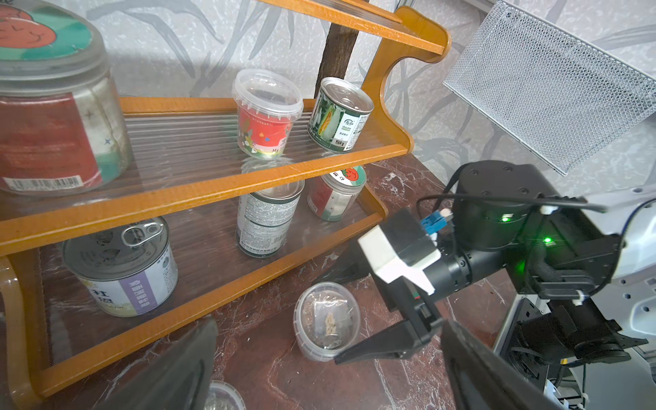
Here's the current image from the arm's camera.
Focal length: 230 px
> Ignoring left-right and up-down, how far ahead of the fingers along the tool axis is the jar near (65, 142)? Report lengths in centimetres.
8.1 cm
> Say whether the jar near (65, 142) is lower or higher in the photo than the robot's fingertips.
higher
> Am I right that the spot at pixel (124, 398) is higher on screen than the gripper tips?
no
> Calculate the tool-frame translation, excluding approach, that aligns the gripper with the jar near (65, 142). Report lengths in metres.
0.163 m to the left / 0.055 m up
